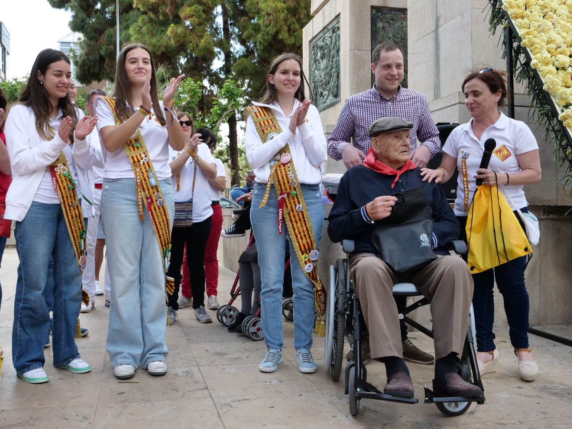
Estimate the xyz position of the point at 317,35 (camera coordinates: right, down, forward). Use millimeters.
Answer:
(553, -3131, 10742)

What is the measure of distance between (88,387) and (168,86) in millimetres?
2026

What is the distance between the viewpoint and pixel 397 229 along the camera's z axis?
3.69 m

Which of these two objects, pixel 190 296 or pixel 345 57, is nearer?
pixel 190 296

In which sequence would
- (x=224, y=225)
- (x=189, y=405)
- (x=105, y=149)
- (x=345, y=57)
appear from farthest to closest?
(x=224, y=225) > (x=345, y=57) > (x=105, y=149) > (x=189, y=405)

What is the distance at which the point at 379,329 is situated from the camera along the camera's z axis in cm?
329

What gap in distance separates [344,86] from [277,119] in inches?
216

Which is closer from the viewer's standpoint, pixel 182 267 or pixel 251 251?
pixel 251 251

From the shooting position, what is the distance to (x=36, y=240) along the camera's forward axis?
3.93m

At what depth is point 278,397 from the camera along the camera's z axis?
143 inches

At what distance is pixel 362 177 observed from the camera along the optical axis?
3.93 m

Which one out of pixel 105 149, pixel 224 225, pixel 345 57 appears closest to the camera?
pixel 105 149

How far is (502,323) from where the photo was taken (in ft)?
18.6

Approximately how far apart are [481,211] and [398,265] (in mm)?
917

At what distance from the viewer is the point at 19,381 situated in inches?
157

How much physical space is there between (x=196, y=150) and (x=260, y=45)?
66.1 ft

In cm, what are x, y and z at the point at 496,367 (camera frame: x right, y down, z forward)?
(146, 106, 427)

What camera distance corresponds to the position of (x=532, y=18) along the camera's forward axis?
16.9 ft

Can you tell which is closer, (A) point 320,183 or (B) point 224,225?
(A) point 320,183

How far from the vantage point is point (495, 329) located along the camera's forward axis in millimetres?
5598

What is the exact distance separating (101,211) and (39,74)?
996 mm

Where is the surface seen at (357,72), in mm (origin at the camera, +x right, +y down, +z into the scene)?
(1081, -2152, 9344)

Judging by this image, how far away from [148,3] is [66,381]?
24621mm
